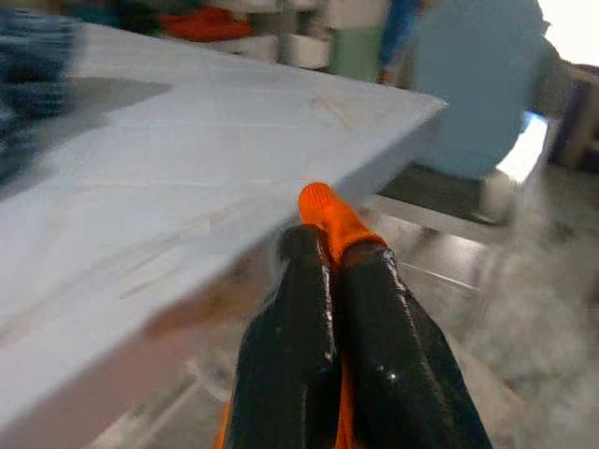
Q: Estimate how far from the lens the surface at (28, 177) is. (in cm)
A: 24.9 centimetres
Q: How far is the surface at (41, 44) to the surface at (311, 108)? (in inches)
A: 9.8 inches
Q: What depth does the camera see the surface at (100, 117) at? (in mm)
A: 348 millimetres
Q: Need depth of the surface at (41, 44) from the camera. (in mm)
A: 329 millimetres
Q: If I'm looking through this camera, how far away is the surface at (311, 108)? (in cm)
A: 40.6 centimetres
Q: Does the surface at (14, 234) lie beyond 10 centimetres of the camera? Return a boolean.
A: True
